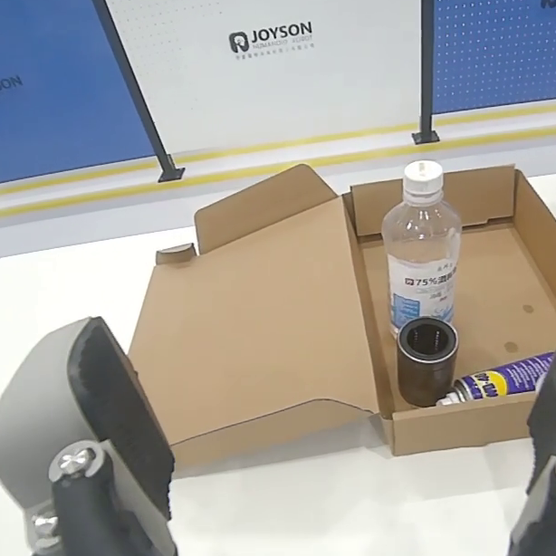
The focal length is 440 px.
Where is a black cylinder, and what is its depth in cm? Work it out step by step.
Position in the image: (426, 362)
Edges: (396, 363), (455, 361)
Size in pixels = sqrt((455 - 396)^2 + (363 - 361)^2) = 59 px
Actual size: about 4.8 cm
Depth = focal length * actual size / size in pixels = 440 * 4.8 / 59 = 35.8 cm
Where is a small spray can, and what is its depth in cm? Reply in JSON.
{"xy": [496, 383], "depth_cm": 35.5}
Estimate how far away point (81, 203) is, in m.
2.388
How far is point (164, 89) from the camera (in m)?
2.191
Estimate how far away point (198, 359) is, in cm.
43.7
